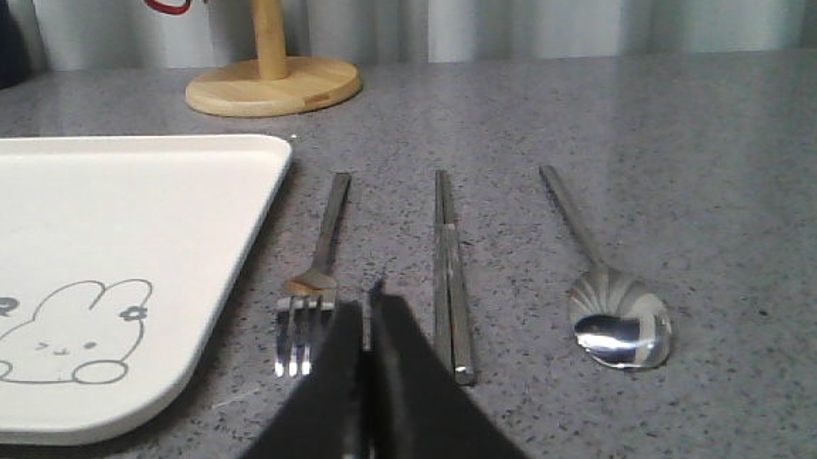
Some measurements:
Relative to the fingertips, is the tray at (74, 261) or the fork at (304, 308) nearer? the fork
The spoon at (620, 322), left or right of the fingertips, and how much? A rough figure will do. From here, 95 millimeters right.
From where this photo was taken, how far away is the spoon at (620, 322)? A rough figure will do. Looks like 265 millimeters.
